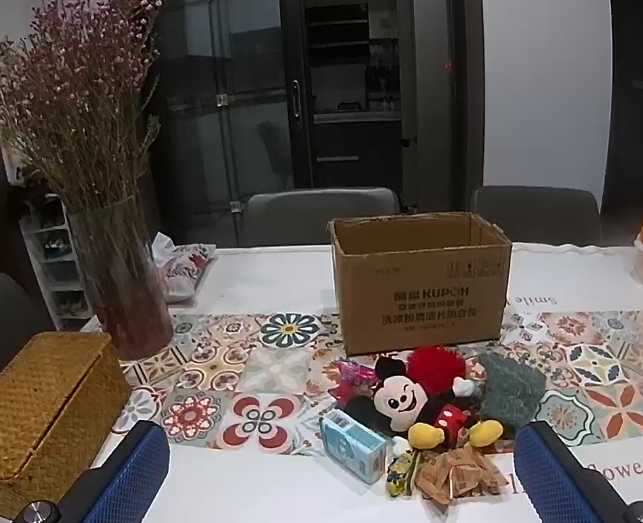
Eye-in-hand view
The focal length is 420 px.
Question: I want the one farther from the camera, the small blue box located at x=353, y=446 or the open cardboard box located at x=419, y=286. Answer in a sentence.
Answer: Depth comparison of the small blue box located at x=353, y=446 and the open cardboard box located at x=419, y=286: the farther is the open cardboard box.

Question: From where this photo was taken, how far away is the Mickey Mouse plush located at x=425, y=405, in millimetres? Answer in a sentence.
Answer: Looking through the camera, the Mickey Mouse plush located at x=425, y=405 is about 425 mm away.

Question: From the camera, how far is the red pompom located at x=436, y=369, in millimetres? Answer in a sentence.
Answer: The red pompom located at x=436, y=369 has a depth from the camera of 461 mm.

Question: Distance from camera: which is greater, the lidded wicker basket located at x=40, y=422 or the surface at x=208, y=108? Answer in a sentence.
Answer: Of the lidded wicker basket located at x=40, y=422 and the surface at x=208, y=108, the camera is farther from the surface at x=208, y=108.

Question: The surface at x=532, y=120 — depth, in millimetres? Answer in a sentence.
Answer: Judging by eye, the surface at x=532, y=120 is 1514 mm from the camera.

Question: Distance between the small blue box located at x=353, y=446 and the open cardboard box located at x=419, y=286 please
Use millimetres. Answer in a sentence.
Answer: The 3D distance between the small blue box located at x=353, y=446 and the open cardboard box located at x=419, y=286 comes to 238 mm.

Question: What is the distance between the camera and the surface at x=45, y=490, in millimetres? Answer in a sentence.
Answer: Looking through the camera, the surface at x=45, y=490 is about 321 mm away.

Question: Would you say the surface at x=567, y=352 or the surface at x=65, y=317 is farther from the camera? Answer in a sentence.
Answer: Between the surface at x=567, y=352 and the surface at x=65, y=317, the greater distance from the camera belongs to the surface at x=65, y=317.

